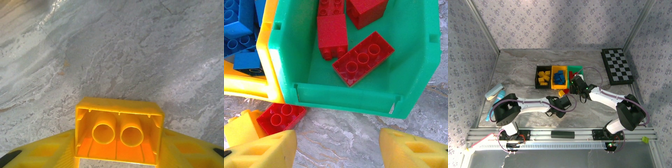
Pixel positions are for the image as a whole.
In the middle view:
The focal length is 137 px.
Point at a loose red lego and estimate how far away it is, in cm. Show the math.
Location: (281, 118)
Endpoints: (271, 105), (292, 127)
Size in pixels = sqrt((292 - 271)**2 + (127 - 105)**2) = 30 px
Real size ~ 3.4 cm
Distance from the camera = focal length * real size / size in pixels = 137 * 3.4 / 30 = 15.5 cm
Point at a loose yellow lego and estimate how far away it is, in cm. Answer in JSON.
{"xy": [241, 127], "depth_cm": 14.0}
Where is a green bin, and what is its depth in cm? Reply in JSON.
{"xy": [342, 99], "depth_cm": 12.7}
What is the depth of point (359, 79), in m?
0.144
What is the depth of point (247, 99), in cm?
18.0
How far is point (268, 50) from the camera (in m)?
0.102
